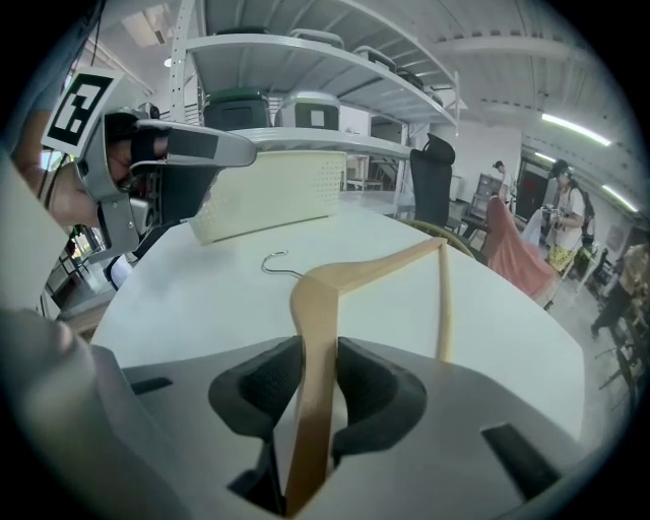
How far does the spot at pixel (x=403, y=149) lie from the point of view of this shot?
727 millimetres.
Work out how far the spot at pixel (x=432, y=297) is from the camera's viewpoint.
161 millimetres.
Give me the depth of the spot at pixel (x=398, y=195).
1453 millimetres.
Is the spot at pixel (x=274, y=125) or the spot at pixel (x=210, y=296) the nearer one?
The spot at pixel (x=210, y=296).
